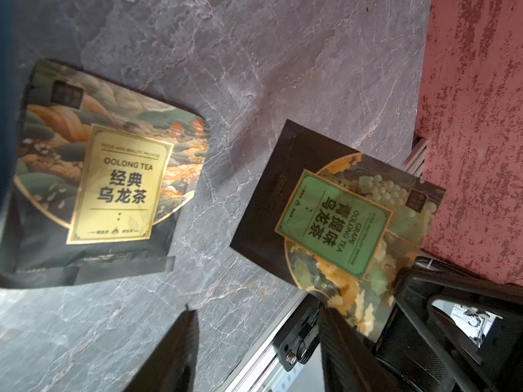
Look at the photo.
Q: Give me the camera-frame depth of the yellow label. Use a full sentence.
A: The yellow label lies at roughly 11.7 centimeters from the camera.
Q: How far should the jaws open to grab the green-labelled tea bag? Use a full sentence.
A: The real-world width of the green-labelled tea bag is close to 8.6 centimeters.
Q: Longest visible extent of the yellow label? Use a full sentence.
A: The estimate for the length of the yellow label is 5.1 centimeters.
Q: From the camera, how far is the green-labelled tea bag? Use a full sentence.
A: From the viewpoint of this photo, the green-labelled tea bag is 13.2 centimeters away.
